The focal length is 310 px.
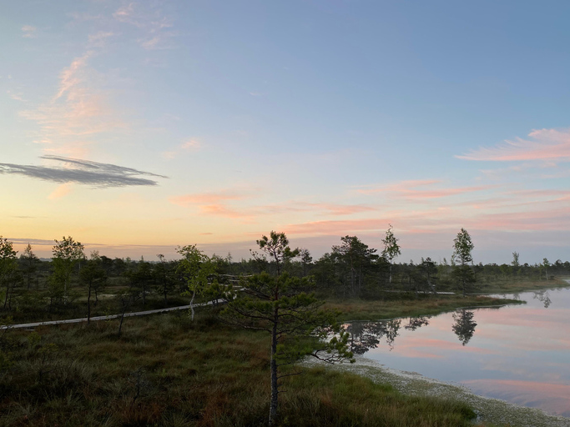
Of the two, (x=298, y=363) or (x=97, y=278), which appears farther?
(x=97, y=278)

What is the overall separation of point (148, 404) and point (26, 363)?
7.42 m

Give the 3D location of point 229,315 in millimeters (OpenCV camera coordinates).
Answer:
(-1924, 3551, 10514)

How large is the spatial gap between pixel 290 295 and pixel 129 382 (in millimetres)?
8183

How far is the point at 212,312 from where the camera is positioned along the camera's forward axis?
3434 cm

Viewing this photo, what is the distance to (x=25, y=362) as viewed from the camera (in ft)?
46.1

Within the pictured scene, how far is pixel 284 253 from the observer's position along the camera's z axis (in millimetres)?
10325

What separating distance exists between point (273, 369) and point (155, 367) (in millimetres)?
10394

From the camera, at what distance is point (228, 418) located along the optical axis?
9893mm

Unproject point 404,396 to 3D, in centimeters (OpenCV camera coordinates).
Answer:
(580, 900, 1516)

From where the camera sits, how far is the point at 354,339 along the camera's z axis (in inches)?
1254

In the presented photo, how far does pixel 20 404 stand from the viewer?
10.3m

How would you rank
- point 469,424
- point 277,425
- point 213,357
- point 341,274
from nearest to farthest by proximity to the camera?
point 277,425
point 469,424
point 213,357
point 341,274

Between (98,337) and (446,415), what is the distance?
72.9 ft

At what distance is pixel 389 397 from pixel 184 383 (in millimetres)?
9662

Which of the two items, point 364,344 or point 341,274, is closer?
point 364,344

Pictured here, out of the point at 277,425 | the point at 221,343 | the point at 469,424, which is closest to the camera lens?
the point at 277,425

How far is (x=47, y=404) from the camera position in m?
10.7

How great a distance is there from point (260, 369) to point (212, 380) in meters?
4.02

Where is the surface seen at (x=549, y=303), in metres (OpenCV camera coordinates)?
(51.93, 17.92, 62.00)

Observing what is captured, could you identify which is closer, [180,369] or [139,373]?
[139,373]

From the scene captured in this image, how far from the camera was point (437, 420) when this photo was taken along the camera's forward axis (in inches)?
453

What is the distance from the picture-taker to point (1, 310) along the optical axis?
29387 millimetres
